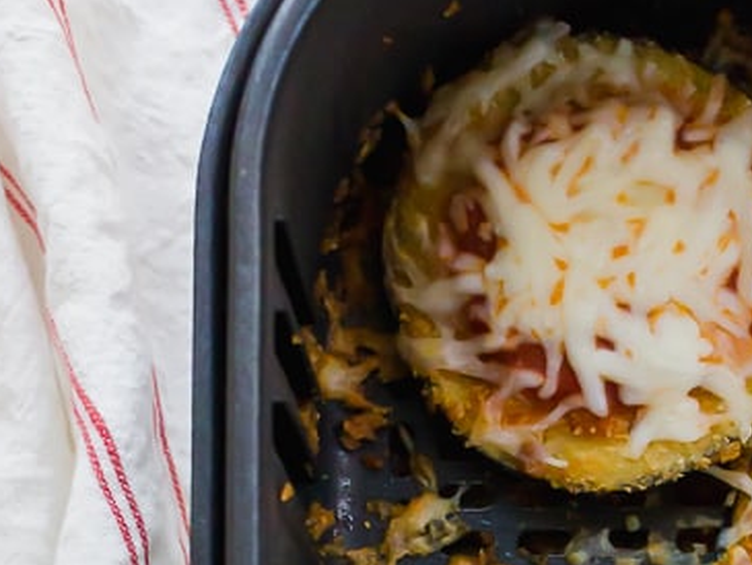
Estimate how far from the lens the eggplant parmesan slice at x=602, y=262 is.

50.8 cm

